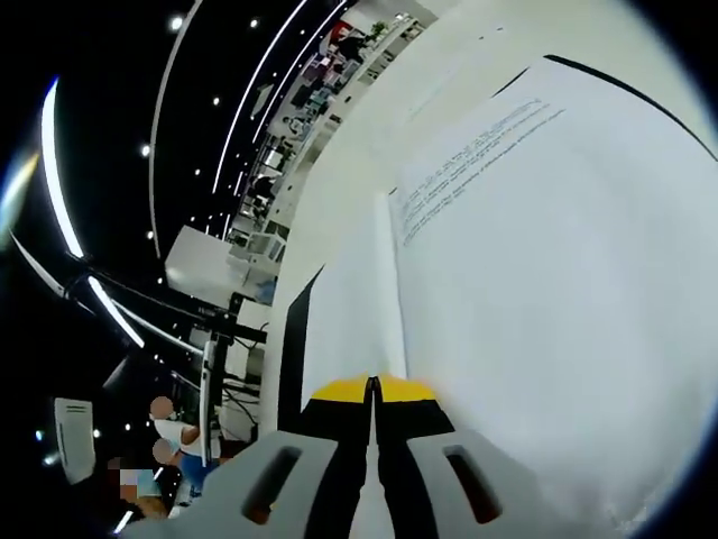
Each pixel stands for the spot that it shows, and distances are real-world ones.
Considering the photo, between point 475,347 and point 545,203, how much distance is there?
0.07 metres

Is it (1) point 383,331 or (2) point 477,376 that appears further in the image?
(1) point 383,331

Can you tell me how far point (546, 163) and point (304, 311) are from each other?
1.023ft

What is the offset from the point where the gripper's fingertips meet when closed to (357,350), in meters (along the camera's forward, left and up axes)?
(0.038, 0.012, 0.007)

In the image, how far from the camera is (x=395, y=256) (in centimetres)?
15.6

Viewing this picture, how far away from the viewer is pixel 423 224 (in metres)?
0.14

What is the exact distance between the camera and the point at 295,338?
1.038 ft

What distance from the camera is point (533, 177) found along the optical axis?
81 millimetres

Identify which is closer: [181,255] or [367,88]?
[367,88]

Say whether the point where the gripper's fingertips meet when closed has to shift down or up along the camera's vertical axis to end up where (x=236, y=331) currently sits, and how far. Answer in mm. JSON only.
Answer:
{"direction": "down", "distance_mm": 86}

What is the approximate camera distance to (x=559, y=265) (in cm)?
6.4

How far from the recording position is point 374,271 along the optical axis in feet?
0.58

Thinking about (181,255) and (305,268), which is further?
(181,255)

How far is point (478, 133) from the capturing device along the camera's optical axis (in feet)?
0.39

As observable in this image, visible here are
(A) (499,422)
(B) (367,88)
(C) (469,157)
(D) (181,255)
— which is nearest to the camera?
(A) (499,422)

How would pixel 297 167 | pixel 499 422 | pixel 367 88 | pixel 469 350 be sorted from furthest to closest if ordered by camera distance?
pixel 297 167 → pixel 367 88 → pixel 469 350 → pixel 499 422

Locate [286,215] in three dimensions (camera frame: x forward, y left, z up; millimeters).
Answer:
(2578, 951, 689)

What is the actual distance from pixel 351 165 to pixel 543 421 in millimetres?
417

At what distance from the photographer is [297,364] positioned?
0.28 metres

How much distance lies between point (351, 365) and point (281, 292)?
405 millimetres

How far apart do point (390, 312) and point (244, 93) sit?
18.167 feet

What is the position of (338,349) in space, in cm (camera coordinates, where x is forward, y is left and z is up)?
(19.2, 2.6, -6.4)

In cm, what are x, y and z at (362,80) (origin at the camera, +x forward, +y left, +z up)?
(160.2, 5.1, 174.5)

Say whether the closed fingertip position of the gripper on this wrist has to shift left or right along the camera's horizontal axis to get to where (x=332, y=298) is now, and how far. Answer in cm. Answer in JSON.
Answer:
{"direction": "left", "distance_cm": 4.0}

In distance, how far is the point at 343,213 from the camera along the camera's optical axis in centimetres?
31.7

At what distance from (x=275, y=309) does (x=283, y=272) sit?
0.343 feet

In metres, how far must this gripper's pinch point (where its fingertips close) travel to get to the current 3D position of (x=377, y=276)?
0.07
